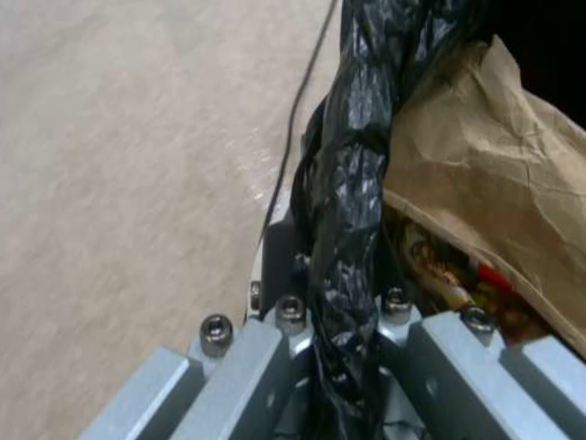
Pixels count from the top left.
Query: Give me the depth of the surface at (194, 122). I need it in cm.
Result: 47.6
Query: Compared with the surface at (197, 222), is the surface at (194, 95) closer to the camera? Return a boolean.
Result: False
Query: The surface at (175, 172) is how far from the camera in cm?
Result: 45.2
